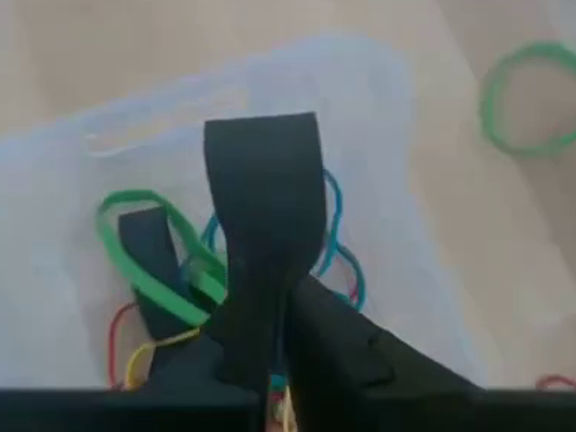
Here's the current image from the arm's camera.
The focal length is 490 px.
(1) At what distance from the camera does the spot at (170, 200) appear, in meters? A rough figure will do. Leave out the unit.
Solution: 0.21
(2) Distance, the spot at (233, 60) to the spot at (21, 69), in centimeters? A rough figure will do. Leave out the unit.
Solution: 10
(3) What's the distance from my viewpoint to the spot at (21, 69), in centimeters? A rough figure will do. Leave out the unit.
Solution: 21
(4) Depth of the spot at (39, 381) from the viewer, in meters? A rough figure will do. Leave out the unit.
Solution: 0.19
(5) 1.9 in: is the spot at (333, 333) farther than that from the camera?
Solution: yes
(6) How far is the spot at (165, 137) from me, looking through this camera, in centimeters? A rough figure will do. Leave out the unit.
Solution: 21
